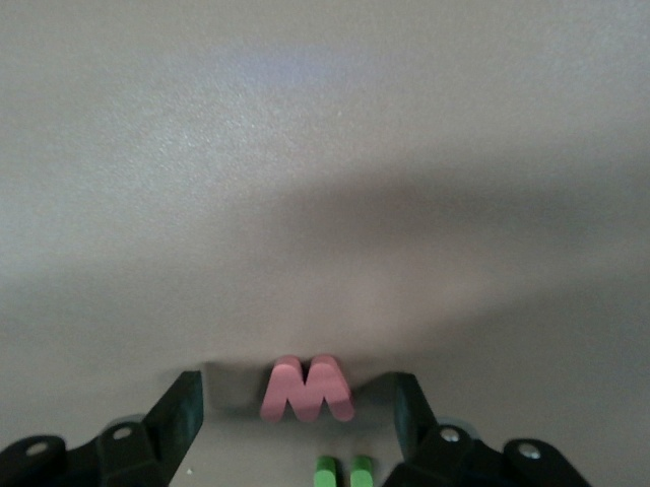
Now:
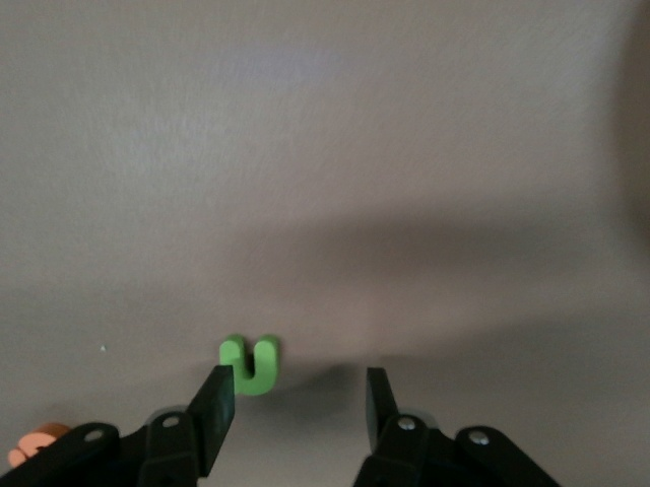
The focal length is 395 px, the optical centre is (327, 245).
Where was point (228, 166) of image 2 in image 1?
[312, 285]
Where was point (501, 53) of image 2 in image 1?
[622, 149]
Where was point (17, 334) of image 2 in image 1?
hidden
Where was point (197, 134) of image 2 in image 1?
[277, 252]
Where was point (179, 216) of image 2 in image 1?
[261, 338]
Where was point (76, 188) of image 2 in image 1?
[149, 311]
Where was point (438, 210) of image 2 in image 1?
[548, 323]
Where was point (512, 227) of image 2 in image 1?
[634, 339]
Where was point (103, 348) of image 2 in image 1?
[186, 470]
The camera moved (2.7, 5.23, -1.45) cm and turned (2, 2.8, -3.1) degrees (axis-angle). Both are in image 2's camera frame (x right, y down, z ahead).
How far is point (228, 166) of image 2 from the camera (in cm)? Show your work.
In image 1: (312, 285)
Lens distortion: small
Without the rotation = (312, 285) rotated by (-2, -2.8, 3.1) degrees = (290, 298)
Disparity in y = 298 - 166 = 132 px
Pixels from centre = 298 - 245 = 53 px
Depth = (focal length · move down - pixels from centre · move ahead) / disparity = (395 · 5.23 - 53 · (-1.45)) / 132 = (2065.85 - (-76.85)) / 132 = 2142.7 / 132 = 16.2 cm
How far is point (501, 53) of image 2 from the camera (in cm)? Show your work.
In image 1: (622, 149)
Lens distortion: small
Without the rotation = (622, 149) rotated by (-2, -2.8, 3.1) degrees = (595, 181)
Disparity in y = 181 - 53 = 128 px
Pixels from centre = 181 - 245 = -64 px
Depth = (focal length · move down - pixels from centre · move ahead) / disparity = (395 · 5.23 - (-64) · (-1.45)) / 128 = (2065.85 - 92.8) / 128 = 1973.05 / 128 = 15.4 cm
